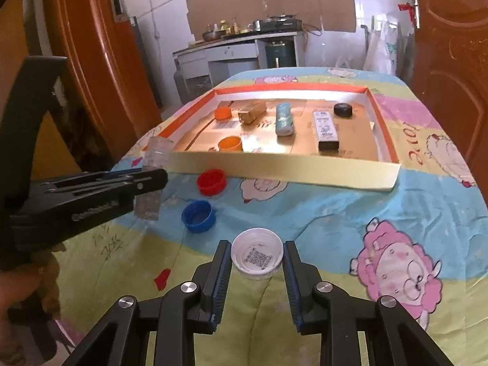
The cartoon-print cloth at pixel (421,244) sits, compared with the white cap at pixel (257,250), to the right in the photo.
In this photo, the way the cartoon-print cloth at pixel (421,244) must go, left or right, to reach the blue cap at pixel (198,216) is left.
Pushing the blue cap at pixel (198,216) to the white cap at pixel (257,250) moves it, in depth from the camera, closer
